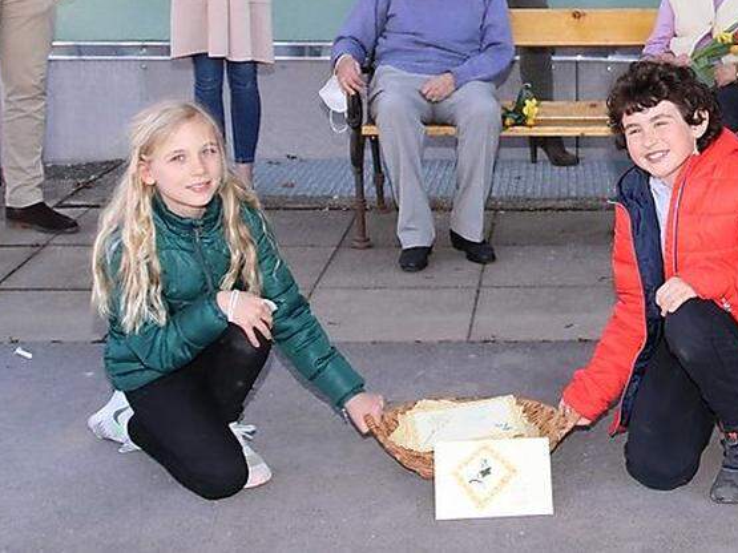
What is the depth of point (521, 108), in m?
7.070
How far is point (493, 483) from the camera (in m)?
4.234
